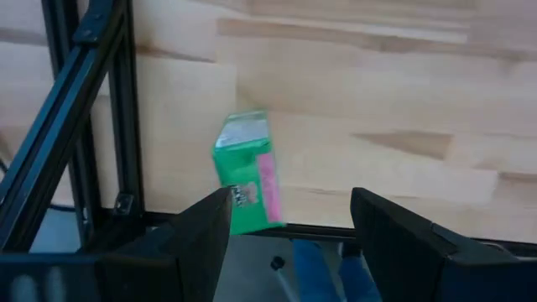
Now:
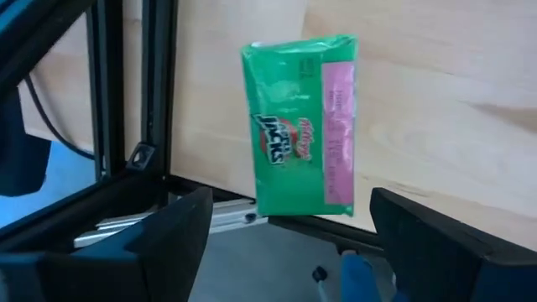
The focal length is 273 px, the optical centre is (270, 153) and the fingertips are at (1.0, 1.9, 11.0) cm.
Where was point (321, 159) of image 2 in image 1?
[262, 201]
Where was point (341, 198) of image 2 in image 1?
[276, 218]
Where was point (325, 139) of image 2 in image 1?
[263, 191]
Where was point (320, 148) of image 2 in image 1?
[261, 196]
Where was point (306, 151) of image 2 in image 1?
[254, 198]
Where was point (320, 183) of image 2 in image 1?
[263, 212]
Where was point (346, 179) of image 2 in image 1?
[277, 208]
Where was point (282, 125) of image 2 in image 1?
[240, 187]
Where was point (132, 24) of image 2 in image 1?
[100, 99]
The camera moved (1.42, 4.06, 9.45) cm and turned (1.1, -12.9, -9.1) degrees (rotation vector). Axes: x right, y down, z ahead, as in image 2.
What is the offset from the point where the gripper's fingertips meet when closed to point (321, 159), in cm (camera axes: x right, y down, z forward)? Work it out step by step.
In image 1: (262, 201)
Lens distortion: small
Corrected for the turn = (262, 201) rotated by (-1.1, 12.9, 9.1) degrees = (316, 210)
Parallax in y = 210 - 159 = 51 px
Pixels from centre = 210 - 153 = 57 px
Depth = (focal length × move down - pixels from centre × move ahead) / parallax = (273 × 4.06 - 57 × 9.45) / 51 = (1108.38 - 538.65) / 51 = 569.73 / 51 = 11.2 cm
Right of the camera = (x - centre x) × depth / focal length = (321 - 270) × 11.2 / 273 = 2.1 cm
Down from the camera = (y - centre y) × depth / focal length = (159 - 153) × 11.2 / 273 = 0.2 cm
Offset = (right, down, depth) - fingertips = (2.1, 0.2, 11.2) - (1.0, 1.9, 11.0) = (1.1, -1.7, 0.2) cm
If I closed now, would that point be between the fingertips? maybe
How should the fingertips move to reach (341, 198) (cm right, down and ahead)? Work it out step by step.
In image 1: (276, 218)
Lens distortion: small
Corrected for the turn = (276, 218) rotated by (-1.1, 12.9, 9.1) degrees = (327, 230)
Parallax in y = 230 - 198 = 32 px
Pixels from centre = 230 - 153 = 77 px
Depth = (focal length × move down - pixels from centre × move ahead) / parallax = (273 × 4.06 - 77 × 9.45) / 32 = (1108.38 - 727.65) / 32 = 380.73 / 32 = 11.9 cm
Right of the camera = (x - centre x) × depth / focal length = (341 - 270) × 11.9 / 273 = 3.1 cm
Down from the camera = (y - centre y) × depth / focal length = (198 - 153) × 11.9 / 273 = 2.0 cm
Offset = (right, down, depth) - fingertips = (3.1, 2.0, 11.9) - (1.0, 1.9, 11.0) = (2.1, 0.1, 0.9) cm
If I closed now, would that point be between the fingertips? maybe
